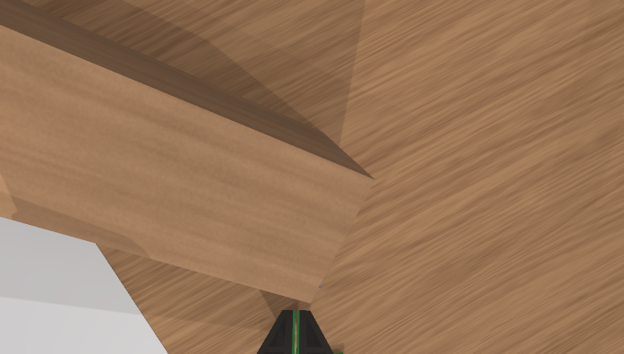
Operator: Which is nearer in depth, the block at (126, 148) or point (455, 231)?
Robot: The block at (126, 148).
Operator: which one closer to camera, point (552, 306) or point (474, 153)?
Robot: Point (474, 153).
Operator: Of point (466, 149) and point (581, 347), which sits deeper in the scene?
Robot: Point (581, 347).
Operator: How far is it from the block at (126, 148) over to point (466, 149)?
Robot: 122 millimetres.
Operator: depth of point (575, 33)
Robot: 177 millimetres.
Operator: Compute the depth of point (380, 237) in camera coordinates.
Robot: 185 millimetres.
